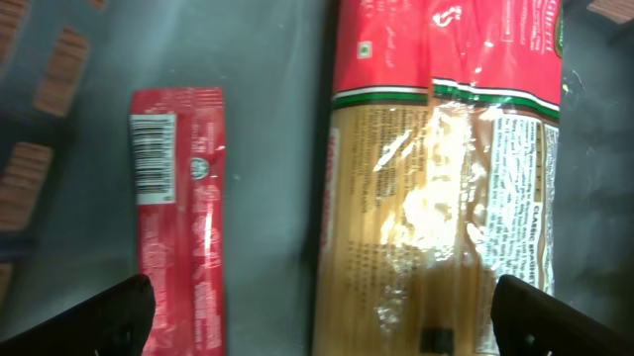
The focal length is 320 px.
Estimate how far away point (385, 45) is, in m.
0.10
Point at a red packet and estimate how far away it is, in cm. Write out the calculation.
Pixel: (176, 118)
Edge pixels: (139, 222), (221, 222)
Apparent size = 221 - 139 = 82 px
True size ≈ 2.8 cm
Depth = focal length · true size / apparent size = 320 · 2.8 / 82 = 10.9 cm
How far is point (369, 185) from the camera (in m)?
0.10
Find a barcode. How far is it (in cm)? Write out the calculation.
Pixel: (153, 127)
Edge pixels: (153, 115), (153, 204)
Apparent size = 204 - 115 = 89 px
True size ≈ 3.1 cm
Depth = focal length · true size / apparent size = 320 · 3.1 / 89 = 11.1 cm
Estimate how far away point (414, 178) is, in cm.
9.4
